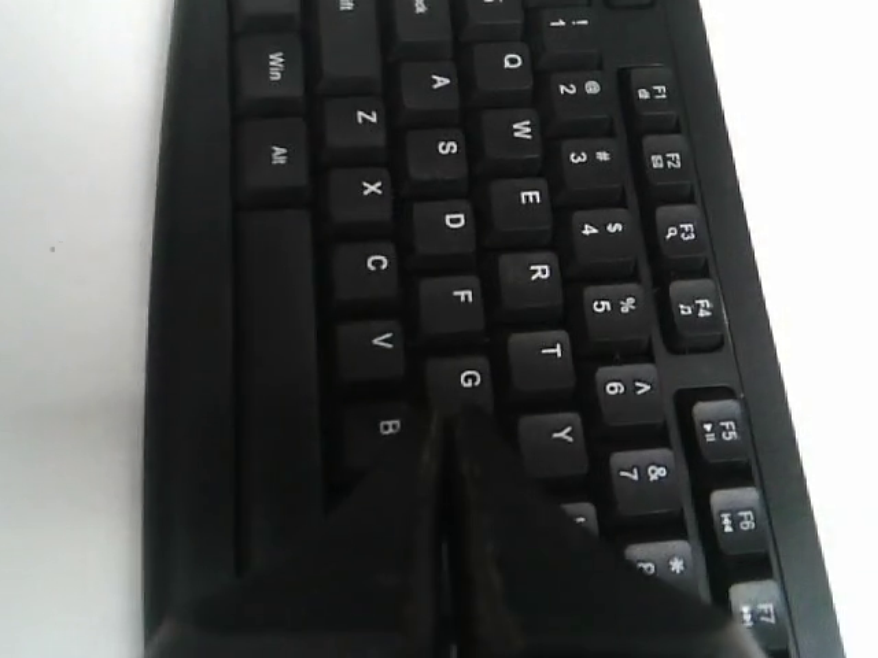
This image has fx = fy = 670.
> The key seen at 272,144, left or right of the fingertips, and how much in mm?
left: 41
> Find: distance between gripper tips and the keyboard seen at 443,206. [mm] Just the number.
70
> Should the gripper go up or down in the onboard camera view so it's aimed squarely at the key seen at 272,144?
up
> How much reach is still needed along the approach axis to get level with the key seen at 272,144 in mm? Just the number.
66
